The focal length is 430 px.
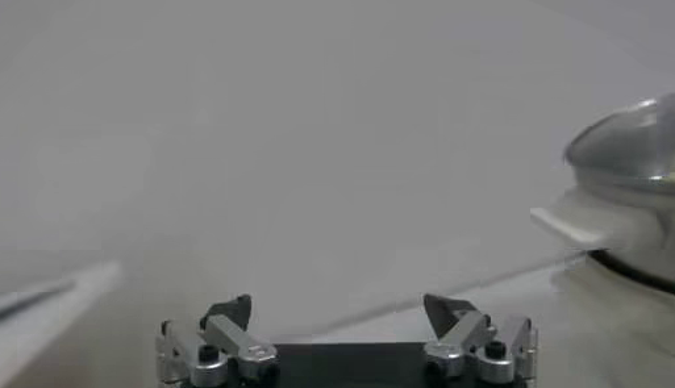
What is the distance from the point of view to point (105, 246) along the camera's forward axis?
0.60 metres

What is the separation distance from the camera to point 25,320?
40.9cm

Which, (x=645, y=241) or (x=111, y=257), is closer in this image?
(x=645, y=241)

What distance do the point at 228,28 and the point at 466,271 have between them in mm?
470

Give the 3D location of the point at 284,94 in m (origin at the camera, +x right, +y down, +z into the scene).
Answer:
(-0.070, -0.131, 0.568)

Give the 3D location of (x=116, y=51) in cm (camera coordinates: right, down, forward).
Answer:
(-28.4, -18.2, 54.0)

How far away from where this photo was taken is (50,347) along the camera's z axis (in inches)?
24.85

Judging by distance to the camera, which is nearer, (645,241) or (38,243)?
(645,241)

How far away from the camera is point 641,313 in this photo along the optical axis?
28.2 centimetres

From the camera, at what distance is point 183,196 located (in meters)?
0.59

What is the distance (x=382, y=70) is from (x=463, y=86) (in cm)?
11.1

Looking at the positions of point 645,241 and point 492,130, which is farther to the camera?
point 492,130

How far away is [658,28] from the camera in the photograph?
1.916 ft

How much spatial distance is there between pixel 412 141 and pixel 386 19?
0.527 feet

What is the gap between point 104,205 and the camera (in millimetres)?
585

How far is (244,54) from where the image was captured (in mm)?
553

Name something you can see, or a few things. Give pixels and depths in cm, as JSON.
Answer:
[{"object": "covered steamer", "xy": [667, 205], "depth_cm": 25.2}]

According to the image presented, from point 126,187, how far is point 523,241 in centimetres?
56.6
